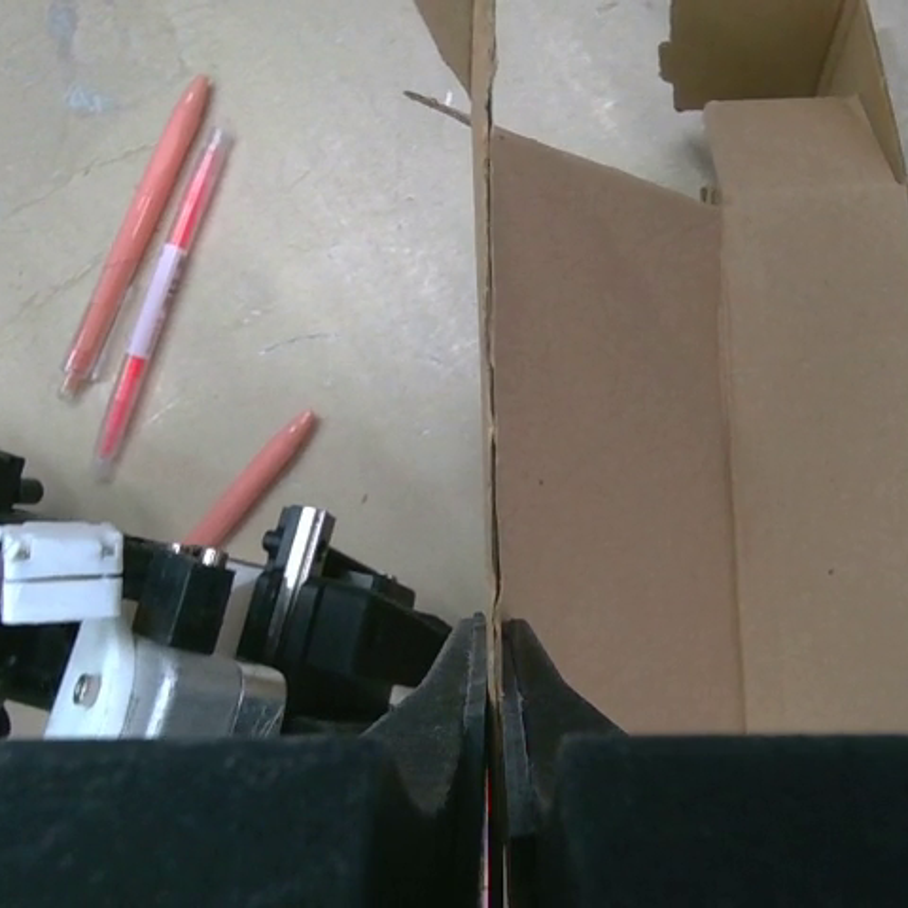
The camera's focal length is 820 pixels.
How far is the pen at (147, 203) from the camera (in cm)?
34.9
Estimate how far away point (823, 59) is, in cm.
28.2
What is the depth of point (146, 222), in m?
0.34
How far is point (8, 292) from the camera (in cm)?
35.8
